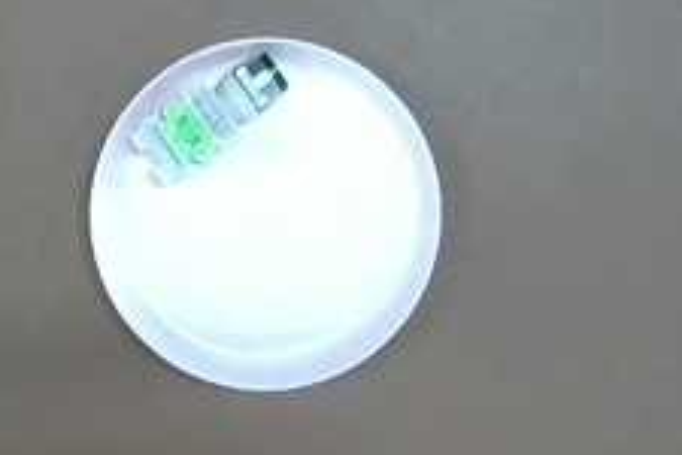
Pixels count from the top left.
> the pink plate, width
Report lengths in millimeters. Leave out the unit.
186
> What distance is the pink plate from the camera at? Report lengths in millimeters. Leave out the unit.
636
